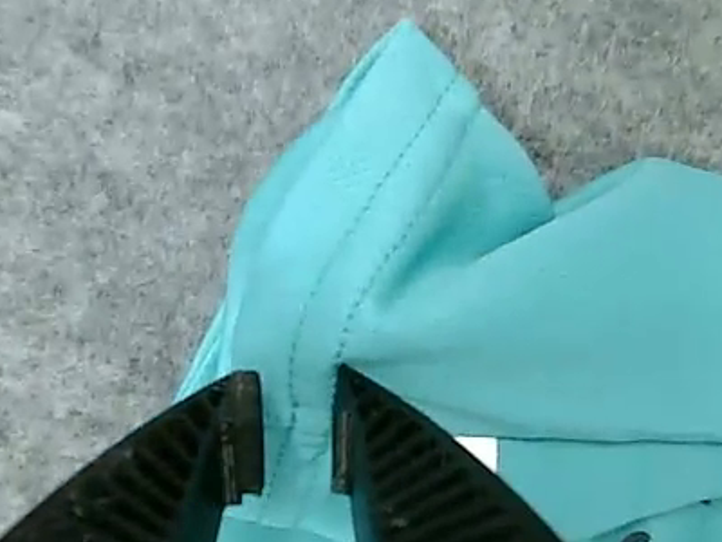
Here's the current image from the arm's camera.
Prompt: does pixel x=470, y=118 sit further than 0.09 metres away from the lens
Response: Yes.

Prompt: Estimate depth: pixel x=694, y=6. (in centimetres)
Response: 16.0 centimetres.

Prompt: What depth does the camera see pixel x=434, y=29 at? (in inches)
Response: 5.9 inches.

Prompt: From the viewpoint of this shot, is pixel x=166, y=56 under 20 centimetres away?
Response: Yes.

